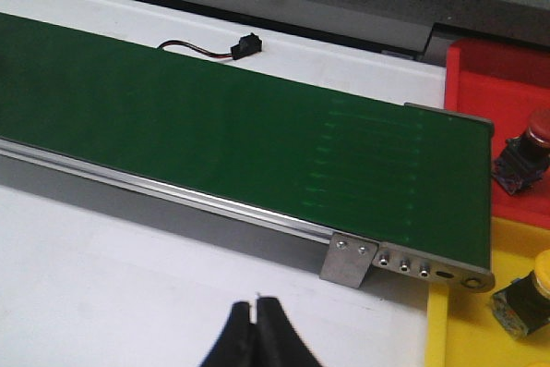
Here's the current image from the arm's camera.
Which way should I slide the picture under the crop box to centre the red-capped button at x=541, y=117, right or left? left
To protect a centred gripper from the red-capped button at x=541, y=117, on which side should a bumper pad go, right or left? right
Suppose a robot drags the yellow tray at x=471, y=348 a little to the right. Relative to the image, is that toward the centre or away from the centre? away from the centre
